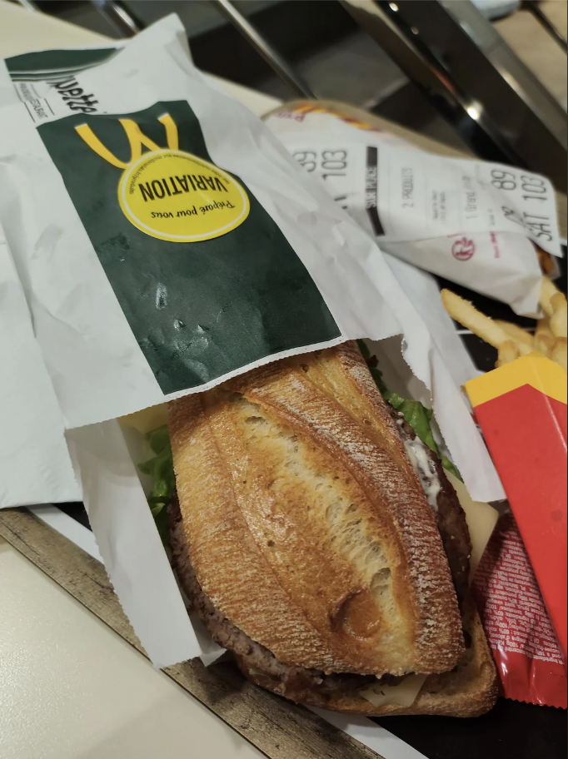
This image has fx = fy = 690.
> How wide should I open the fingers to get around the sandwich seen at (326, 543)?
[A] 0.10 m
[B] 0.05 m
A
> is the french fry seen at (474, 319) thinner than 0.02 m across
[A] Yes
[B] No
A
> For the french fry seen at (474, 319) and the sandwich seen at (326, 543), which is farther from the camera?
[A] the french fry
[B] the sandwich
A
